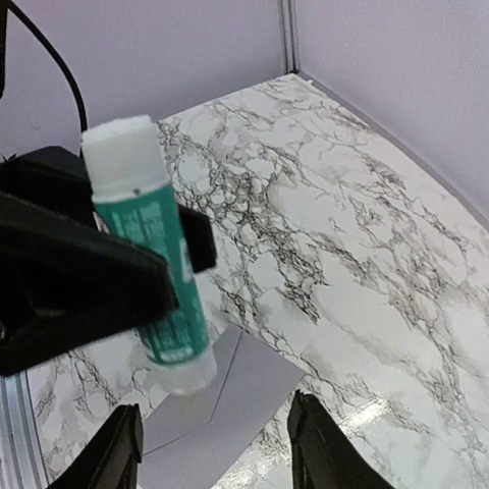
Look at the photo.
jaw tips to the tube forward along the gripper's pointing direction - 9 mm
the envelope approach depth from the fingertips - 187 mm
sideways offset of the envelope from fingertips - 38 mm right
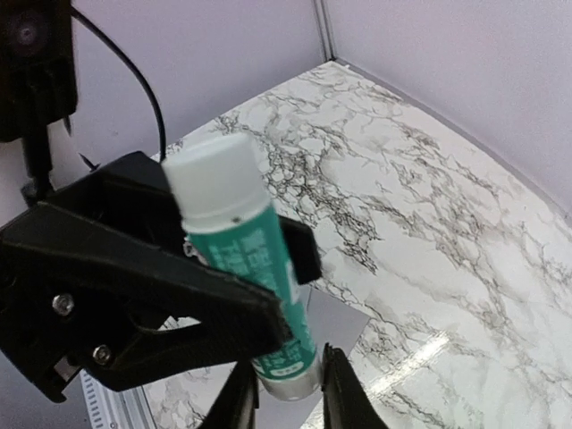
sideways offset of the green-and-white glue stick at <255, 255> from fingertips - 6 mm left
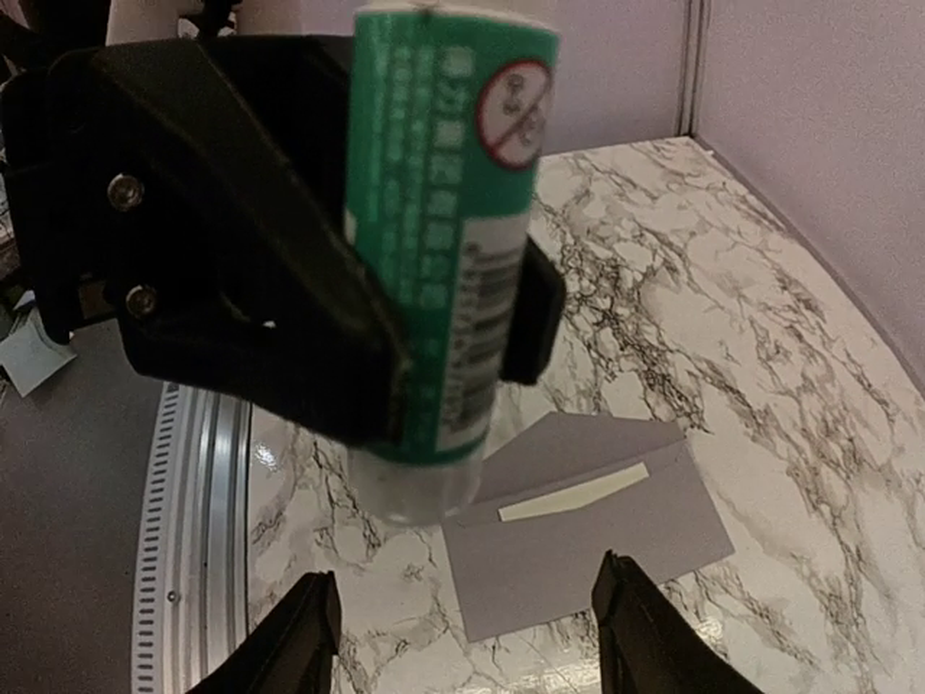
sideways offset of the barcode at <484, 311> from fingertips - 2 mm right
